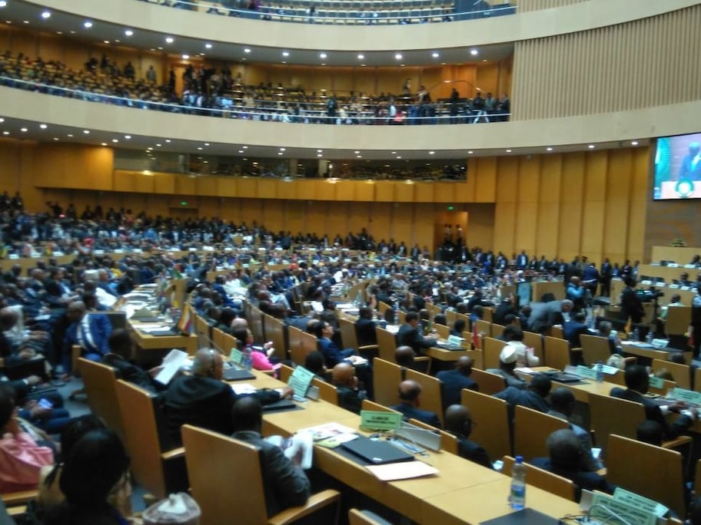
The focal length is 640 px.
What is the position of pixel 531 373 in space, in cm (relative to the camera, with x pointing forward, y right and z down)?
(704, 199, 122)

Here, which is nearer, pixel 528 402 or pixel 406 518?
pixel 406 518

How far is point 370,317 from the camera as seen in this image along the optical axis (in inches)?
371

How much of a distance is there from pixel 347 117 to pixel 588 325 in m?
18.1

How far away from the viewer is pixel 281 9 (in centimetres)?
3020

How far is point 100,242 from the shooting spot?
19314mm

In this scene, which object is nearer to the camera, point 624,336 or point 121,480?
point 121,480

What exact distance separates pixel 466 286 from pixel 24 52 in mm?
21189

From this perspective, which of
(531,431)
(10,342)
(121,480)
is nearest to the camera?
(121,480)

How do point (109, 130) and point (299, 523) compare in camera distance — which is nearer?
point (299, 523)

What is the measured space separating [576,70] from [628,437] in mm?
21561

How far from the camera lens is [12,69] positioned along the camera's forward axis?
22427 millimetres

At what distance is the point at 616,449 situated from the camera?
4.27 m

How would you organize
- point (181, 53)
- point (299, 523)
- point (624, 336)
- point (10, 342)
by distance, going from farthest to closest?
point (181, 53), point (624, 336), point (10, 342), point (299, 523)

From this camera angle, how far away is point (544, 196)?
2812 cm

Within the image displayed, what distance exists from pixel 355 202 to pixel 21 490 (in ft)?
101

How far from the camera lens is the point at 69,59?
89.8 feet

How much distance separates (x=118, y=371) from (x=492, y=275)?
18047 millimetres

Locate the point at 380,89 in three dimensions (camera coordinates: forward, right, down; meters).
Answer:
(32.60, 1.55, -8.87)

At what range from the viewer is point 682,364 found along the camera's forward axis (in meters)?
7.58

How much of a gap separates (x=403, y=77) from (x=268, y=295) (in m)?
23.7

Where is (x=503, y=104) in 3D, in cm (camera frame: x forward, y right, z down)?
(2631, 627, -653)

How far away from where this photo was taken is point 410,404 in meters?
5.00
